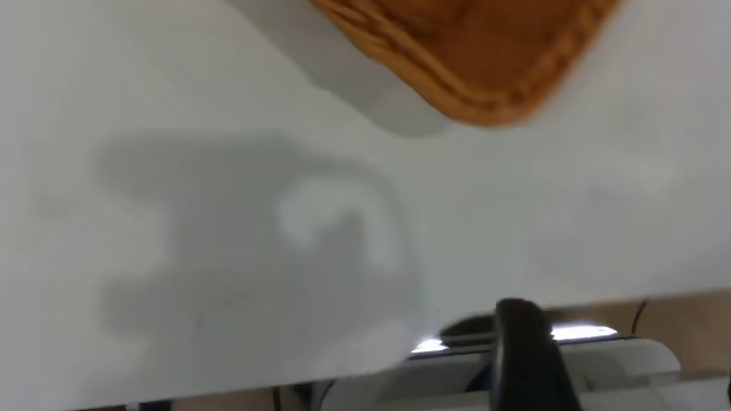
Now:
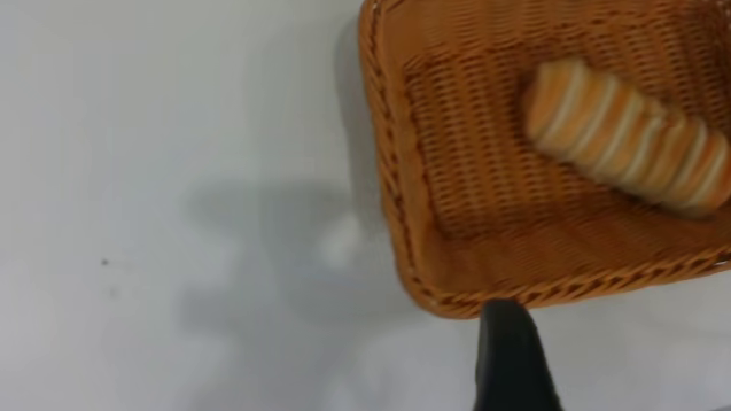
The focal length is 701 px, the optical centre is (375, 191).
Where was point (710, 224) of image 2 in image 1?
out of view
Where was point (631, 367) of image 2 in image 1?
[637, 217]
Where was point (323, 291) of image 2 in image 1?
[276, 37]
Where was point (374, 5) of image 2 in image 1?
out of view
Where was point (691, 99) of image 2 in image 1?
out of view
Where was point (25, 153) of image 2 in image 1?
out of view
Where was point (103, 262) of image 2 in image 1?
out of view
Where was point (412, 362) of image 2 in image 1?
[375, 155]
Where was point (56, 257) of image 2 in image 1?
out of view
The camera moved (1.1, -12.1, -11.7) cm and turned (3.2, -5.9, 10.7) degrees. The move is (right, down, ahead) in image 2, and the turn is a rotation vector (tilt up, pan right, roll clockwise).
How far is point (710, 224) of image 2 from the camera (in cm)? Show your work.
Match in image 1: out of view, so can't triangulate
Estimated depth ≈ 46.1 cm
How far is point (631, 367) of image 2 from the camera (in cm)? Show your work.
Match in image 1: (637, 217)
Lens distortion: small
With the camera's turn undone = (637, 217) rotated by (-3.2, 5.9, -10.7) degrees = (727, 200)
Disparity in y = 200 − 367 = -167 px
Pixels from centre = 200 − 191 = 9 px
Depth = (focal length × move down − pixels from centre × move ahead) ÷ disparity = (701 × (-12.1) − 9 × (-11.7)) ÷ (-167) = (-8482.1 − (-105.3)) ÷ (-167) = -8376.8 ÷ (-167) = 50.2 cm
